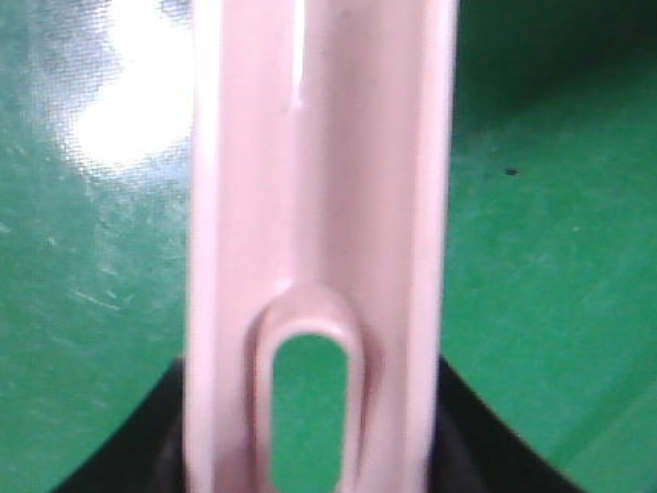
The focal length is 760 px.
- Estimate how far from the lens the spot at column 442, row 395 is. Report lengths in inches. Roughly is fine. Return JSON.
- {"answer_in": 4}
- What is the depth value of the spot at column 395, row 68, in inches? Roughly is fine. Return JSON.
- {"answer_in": 4}
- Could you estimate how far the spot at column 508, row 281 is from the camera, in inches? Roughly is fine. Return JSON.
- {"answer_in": 8}
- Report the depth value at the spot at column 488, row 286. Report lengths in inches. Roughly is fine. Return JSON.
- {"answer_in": 8}
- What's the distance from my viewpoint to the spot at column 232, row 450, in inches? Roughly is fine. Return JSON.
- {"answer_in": 3}
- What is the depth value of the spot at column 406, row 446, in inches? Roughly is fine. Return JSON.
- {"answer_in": 4}
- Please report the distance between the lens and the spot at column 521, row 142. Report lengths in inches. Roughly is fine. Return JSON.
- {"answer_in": 7}
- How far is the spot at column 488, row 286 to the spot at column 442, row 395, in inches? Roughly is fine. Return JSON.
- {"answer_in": 4}
